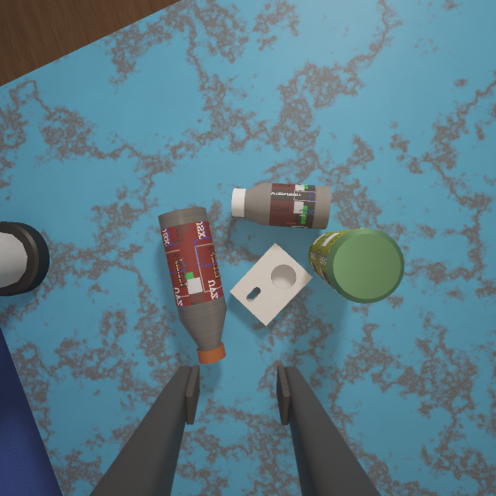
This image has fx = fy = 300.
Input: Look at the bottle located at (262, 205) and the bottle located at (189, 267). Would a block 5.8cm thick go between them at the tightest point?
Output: nope
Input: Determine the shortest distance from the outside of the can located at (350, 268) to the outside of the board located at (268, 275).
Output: 0.5cm
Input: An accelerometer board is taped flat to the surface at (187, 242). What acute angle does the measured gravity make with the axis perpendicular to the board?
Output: 14°
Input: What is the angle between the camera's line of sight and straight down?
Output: 6°
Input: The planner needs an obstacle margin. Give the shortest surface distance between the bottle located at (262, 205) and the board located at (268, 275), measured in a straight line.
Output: 1.8cm
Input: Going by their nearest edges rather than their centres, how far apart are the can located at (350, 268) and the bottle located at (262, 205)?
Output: 0.4cm
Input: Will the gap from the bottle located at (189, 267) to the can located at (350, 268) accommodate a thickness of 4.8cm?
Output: yep
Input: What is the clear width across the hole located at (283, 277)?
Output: 2.8cm
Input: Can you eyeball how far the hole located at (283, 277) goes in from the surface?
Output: 1.4cm
